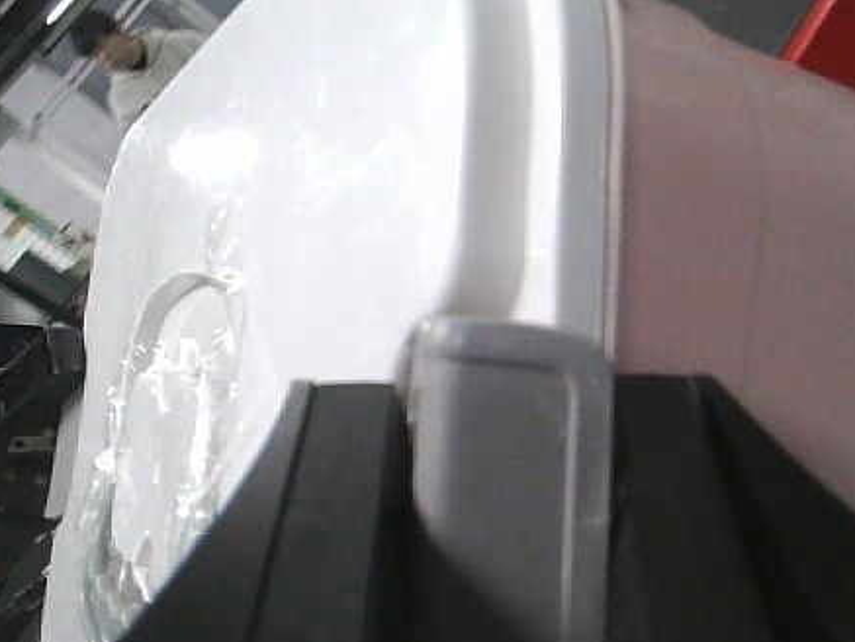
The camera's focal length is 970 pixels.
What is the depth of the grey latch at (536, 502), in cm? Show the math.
Actual size: about 1.9 cm
Opposite edges: (415, 502), (609, 502)
Size in pixels = 609 - 415 = 194 px
Depth = focal length * actual size / size in pixels = 970 * 1.9 / 194 = 9.5 cm
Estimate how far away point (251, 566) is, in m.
0.08
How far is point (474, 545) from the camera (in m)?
0.09
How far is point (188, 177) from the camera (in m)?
0.24
